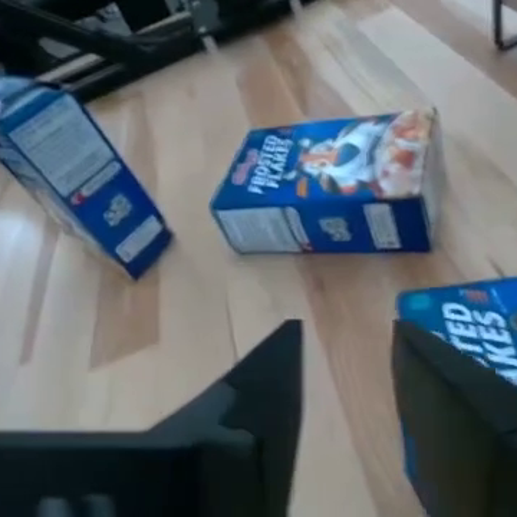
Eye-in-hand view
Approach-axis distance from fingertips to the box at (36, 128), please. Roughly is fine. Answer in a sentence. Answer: Along the tool axis, the box at (36, 128) sits beyond the tool tip by 0.15 meters.
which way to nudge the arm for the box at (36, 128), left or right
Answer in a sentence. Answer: From the hand's current position, the box at (36, 128) is to the left.
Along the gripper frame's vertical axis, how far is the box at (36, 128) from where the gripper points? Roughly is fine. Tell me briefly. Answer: It's 0.04 meters up in the gripper's frame.
